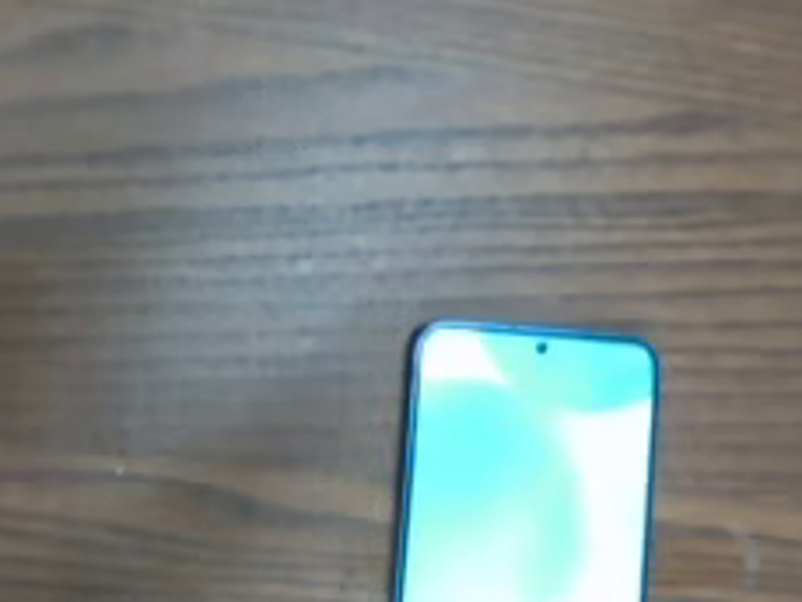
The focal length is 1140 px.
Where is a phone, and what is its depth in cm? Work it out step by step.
Position in the image: (520, 568)
Edges: (397, 581), (645, 599)
Span in pixels = sqrt((645 - 397)^2 + (599 - 581)^2) = 249 px
Actual span: about 7.4 cm
Distance from the camera = focal length * actual span / span in pixels = 1140 * 7.4 / 249 = 33.9 cm
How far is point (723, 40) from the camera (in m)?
0.366
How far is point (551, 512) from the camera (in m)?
0.332
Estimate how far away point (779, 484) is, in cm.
35.9
